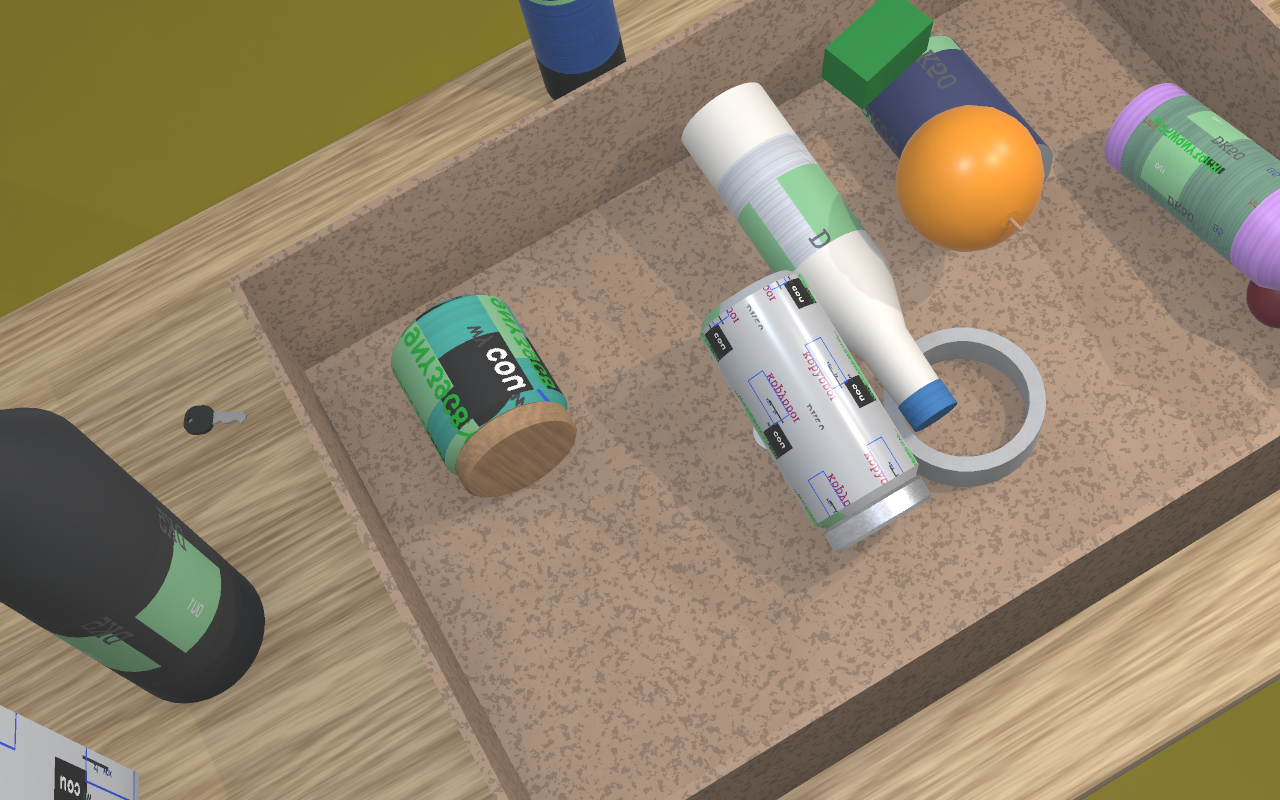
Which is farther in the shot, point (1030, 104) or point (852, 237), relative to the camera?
point (1030, 104)

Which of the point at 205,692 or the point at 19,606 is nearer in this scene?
the point at 19,606

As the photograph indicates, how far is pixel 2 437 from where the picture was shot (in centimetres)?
69.6

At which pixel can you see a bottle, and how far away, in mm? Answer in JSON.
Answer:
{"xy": [813, 239], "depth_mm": 900}

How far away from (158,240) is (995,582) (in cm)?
61.2

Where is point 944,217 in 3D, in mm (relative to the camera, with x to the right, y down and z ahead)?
(170, -102, 858)

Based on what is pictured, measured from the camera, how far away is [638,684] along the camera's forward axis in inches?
34.93

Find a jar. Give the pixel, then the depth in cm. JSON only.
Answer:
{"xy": [813, 408], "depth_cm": 84.9}

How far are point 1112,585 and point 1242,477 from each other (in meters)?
0.096

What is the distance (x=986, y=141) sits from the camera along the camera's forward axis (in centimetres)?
84.6

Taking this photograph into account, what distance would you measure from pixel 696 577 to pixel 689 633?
34 mm

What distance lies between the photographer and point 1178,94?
0.924 m

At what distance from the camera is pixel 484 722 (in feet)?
2.801

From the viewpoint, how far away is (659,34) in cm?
109.0

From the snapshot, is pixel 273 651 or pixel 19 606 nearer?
pixel 19 606

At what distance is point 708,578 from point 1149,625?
0.251 meters

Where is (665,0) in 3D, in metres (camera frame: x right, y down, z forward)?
(0.018, -0.287, 1.103)

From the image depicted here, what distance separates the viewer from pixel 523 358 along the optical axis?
0.910 meters

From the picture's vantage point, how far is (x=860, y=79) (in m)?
0.922
